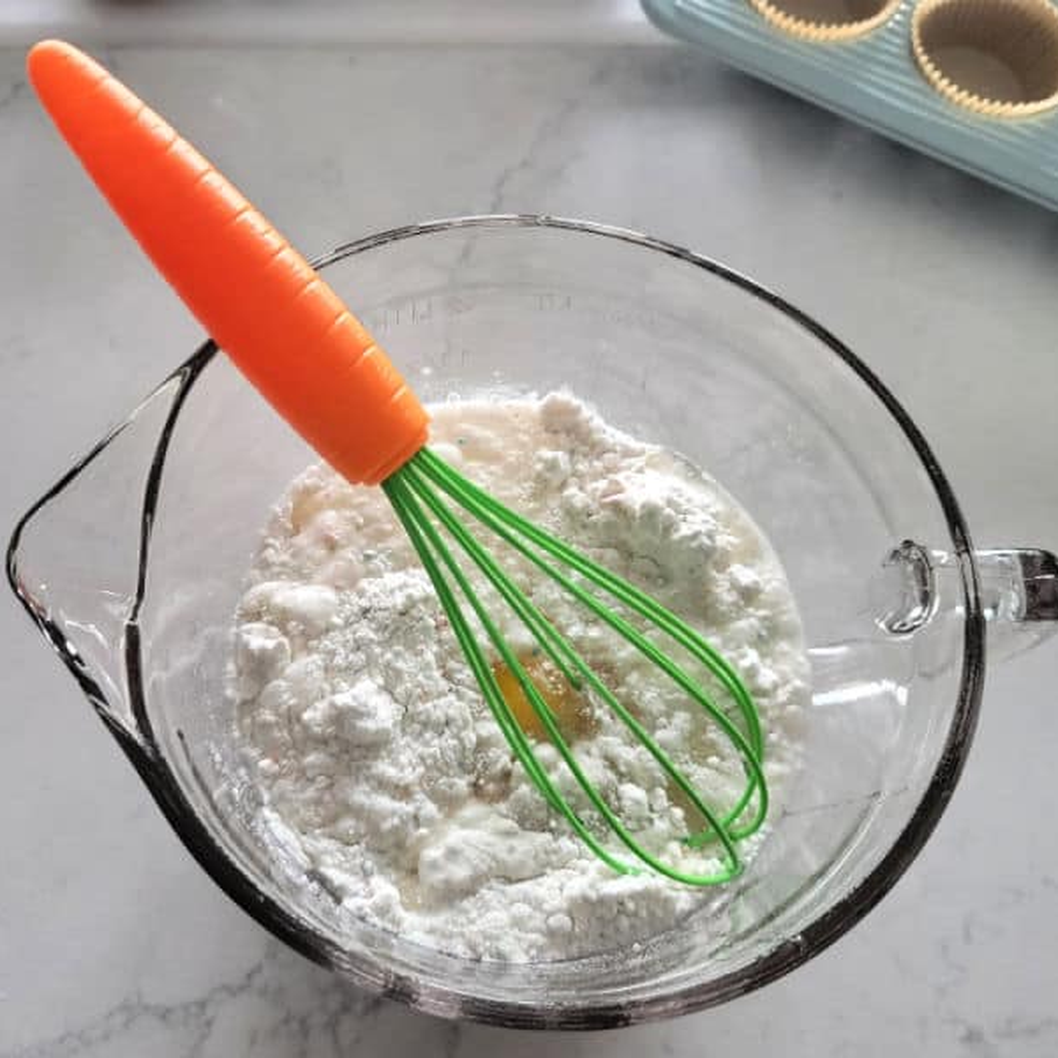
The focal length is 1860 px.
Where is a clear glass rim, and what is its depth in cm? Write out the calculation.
Location: (452, 997)
Edge pixels: (71, 672), (974, 722)
Size in the image = sqrt((974 - 71)^2 + (722 - 672)^2) = 904 px
Actual size: about 20.3 cm
Distance = focal length * actual size / size in the image = 1860 * 20.3 / 904 = 41.8 cm
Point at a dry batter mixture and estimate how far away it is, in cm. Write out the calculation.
Location: (431, 727)
Edge pixels: (293, 838), (743, 515)
Size in the image = sqrt((743 - 293)^2 + (838 - 515)^2) = 554 px
Actual size: about 14.3 cm
Distance = focal length * actual size / size in the image = 1860 * 14.3 / 554 = 48.0 cm
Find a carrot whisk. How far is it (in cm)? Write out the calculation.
Location: (402, 464)
Edge pixels: (36, 48), (741, 866)
Size in the image = sqrt((741 - 36)^2 + (866 - 48)^2) = 1080 px
Actual size: about 24.1 cm
Distance = focal length * actual size / size in the image = 1860 * 24.1 / 1080 = 41.5 cm
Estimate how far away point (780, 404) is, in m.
0.52
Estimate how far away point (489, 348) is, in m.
0.55
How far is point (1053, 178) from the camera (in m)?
0.58
